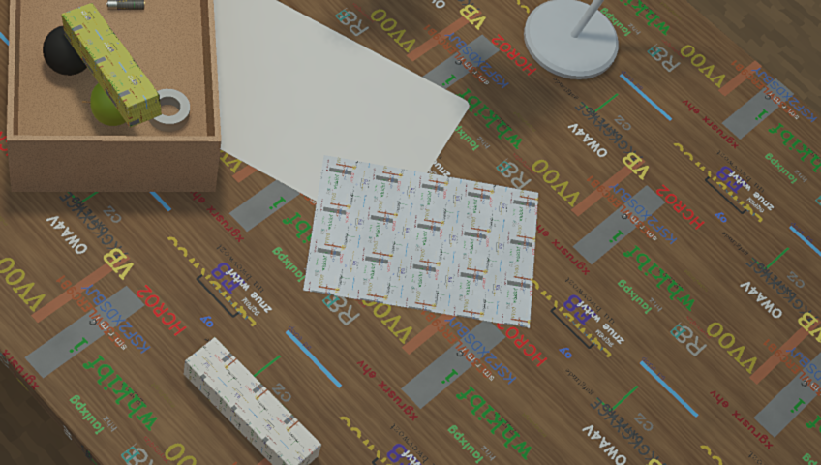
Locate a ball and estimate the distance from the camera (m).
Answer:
[61, 53], 2.071 m

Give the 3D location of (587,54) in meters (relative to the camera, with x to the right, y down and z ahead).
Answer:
(0.254, -0.256, 2.273)

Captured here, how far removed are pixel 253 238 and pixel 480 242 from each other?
0.30 metres

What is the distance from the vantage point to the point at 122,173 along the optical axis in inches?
79.21

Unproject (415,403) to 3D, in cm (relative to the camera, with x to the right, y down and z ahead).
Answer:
(0.7, 21.3, 196.8)

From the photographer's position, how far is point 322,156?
2129 millimetres

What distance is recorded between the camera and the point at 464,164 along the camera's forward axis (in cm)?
216.2

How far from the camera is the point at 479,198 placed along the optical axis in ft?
7.01

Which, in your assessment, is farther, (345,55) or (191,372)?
(345,55)

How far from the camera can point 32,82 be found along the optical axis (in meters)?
2.11

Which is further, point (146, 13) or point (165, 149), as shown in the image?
point (146, 13)

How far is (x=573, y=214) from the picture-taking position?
2.15m

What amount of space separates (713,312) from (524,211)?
0.937 feet

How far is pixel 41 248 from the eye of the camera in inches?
78.28

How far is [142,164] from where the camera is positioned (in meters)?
2.00

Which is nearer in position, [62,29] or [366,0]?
[62,29]

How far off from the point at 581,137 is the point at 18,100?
77.0 cm

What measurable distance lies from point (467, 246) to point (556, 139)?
22.7 cm
